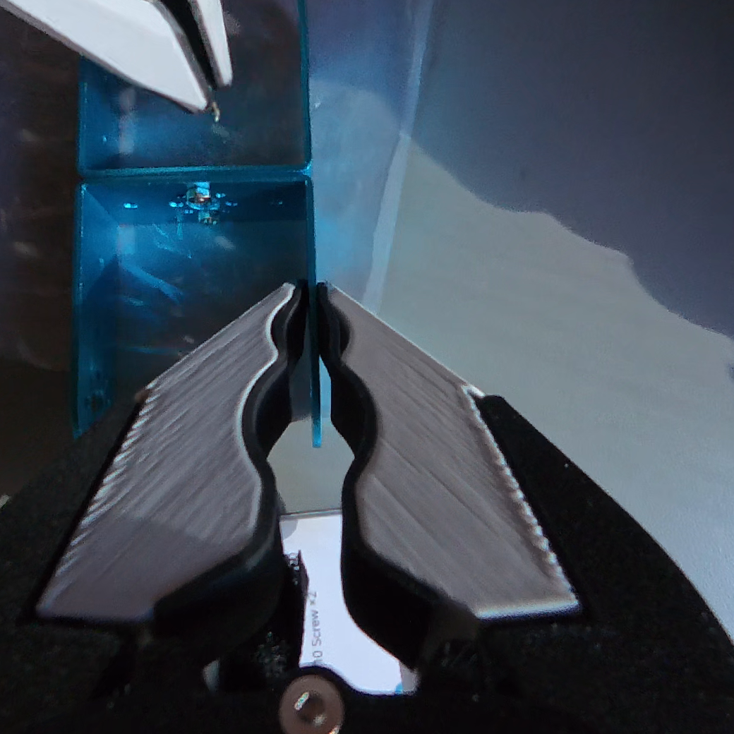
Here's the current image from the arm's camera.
**Find the distance between pixel (x=206, y=281) and the camera. Tell me briefly.**
I'd estimate 151 millimetres.

**What's the range from the camera to pixel (x=86, y=555)? Tell me briefly.**
The camera is 68 millimetres from pixel (x=86, y=555).

**hey which is further back, pixel (x=420, y=255) or pixel (x=205, y=516)
Tell me briefly.**
Pixel (x=420, y=255).

**Find out if pixel (x=653, y=606) is farther than 89 millimetres from the camera
(Y/N)**
N

**whats closer to the camera pixel (x=545, y=460) or pixel (x=284, y=335)
Tell me briefly.**
The nearer one is pixel (x=545, y=460).

**Checking: how far is pixel (x=206, y=281) from pixel (x=284, y=335)? Tell me briefly.**
roughly 50 millimetres

